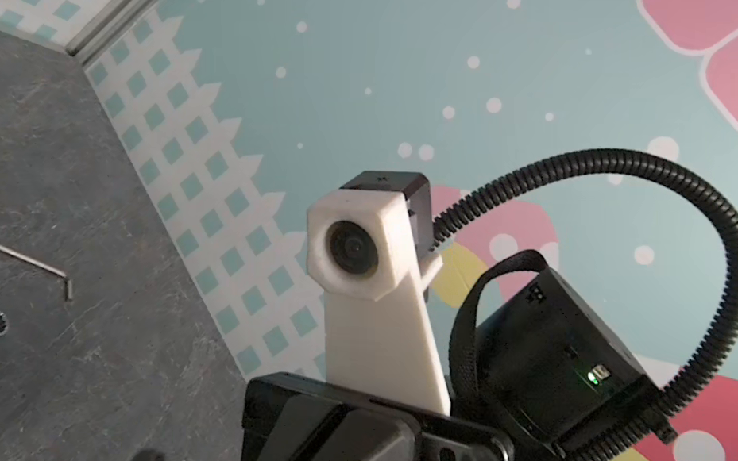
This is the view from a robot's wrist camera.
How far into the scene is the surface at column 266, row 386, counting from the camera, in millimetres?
211
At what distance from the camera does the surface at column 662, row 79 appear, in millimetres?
620
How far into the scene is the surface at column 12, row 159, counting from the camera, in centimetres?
51.5
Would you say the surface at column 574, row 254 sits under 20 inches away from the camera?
No
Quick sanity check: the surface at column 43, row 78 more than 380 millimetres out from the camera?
Yes
